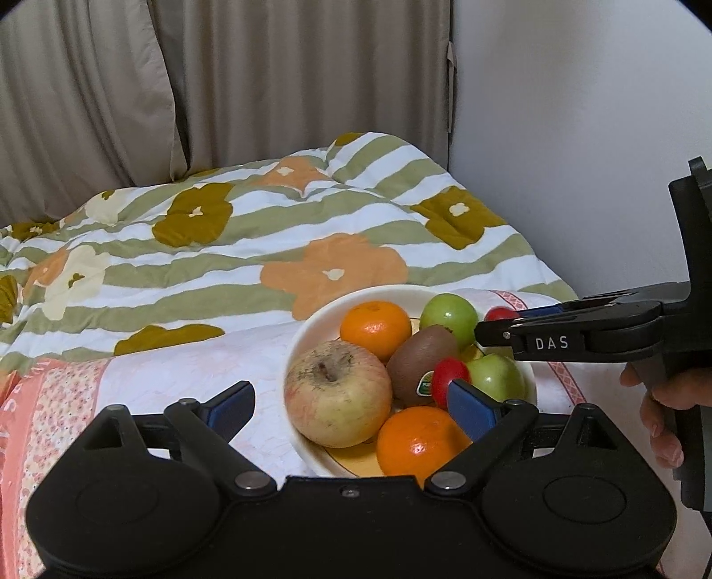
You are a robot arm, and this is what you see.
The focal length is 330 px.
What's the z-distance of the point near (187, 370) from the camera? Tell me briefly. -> 28 cm or so.
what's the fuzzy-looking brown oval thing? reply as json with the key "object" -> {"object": "kiwi"}
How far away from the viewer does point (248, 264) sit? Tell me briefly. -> 66 cm, roughly.
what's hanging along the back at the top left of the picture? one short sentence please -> it's a grayish-beige curtain.
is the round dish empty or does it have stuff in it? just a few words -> full of fruit
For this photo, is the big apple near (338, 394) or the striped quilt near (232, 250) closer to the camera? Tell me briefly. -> The big apple, I think.
